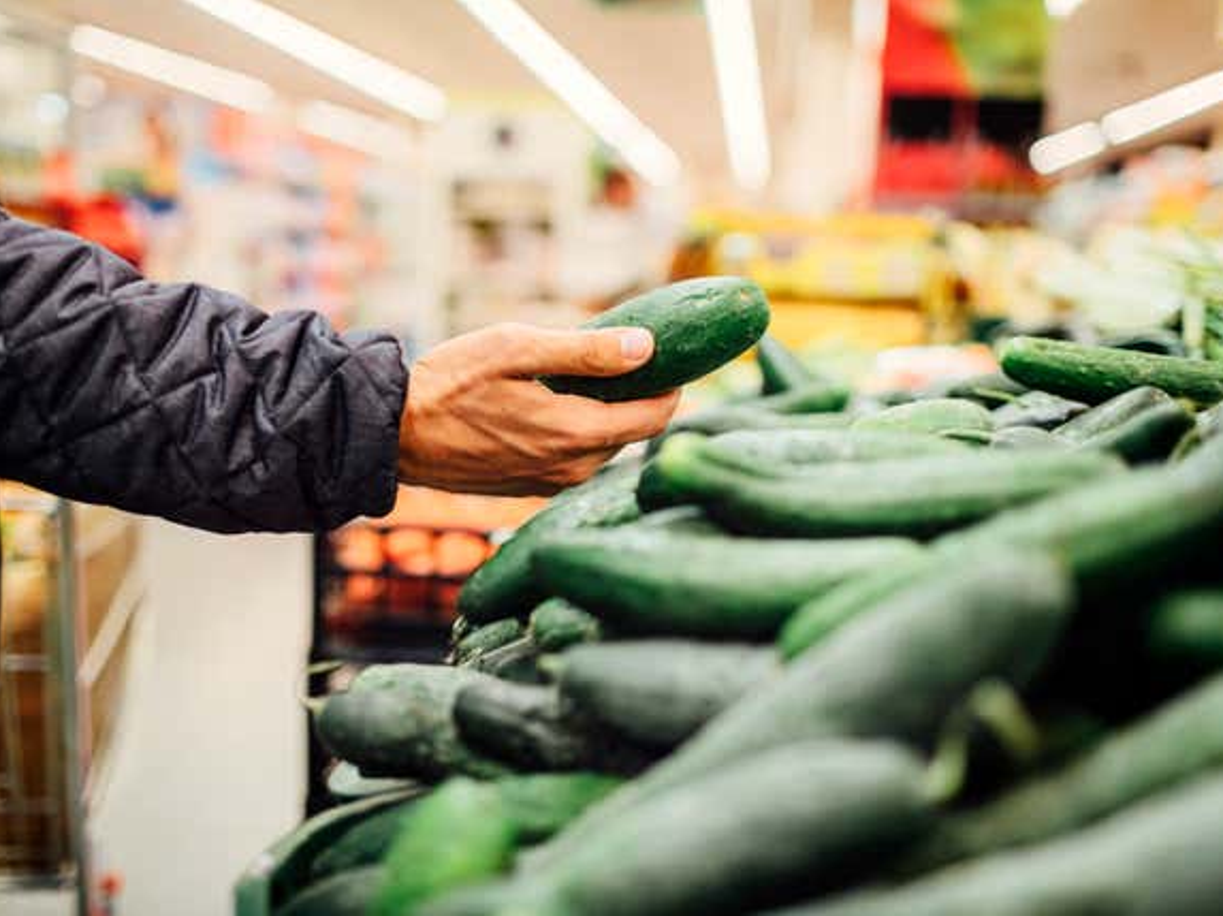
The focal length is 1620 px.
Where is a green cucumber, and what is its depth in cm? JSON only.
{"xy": [880, 669], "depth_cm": 52.1}
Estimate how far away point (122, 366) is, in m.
0.68
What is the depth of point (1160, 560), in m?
0.55
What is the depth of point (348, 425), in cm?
70.0
